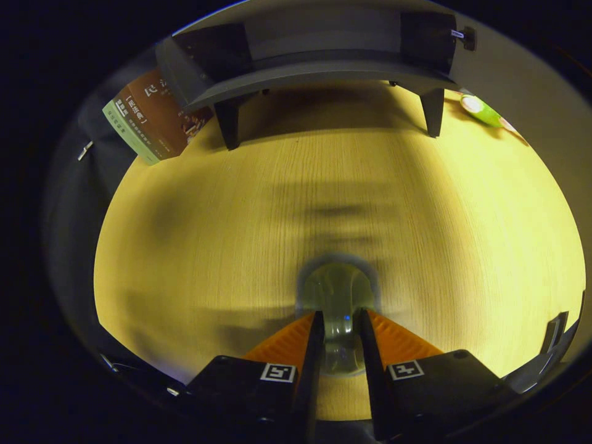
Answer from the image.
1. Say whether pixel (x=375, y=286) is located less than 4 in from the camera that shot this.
no
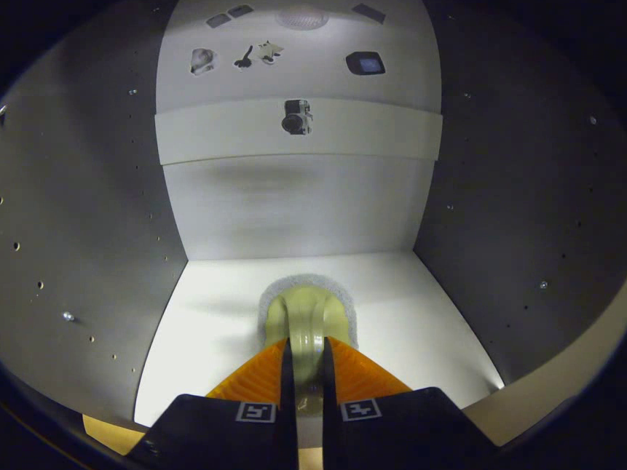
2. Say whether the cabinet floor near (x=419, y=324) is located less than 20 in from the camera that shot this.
yes
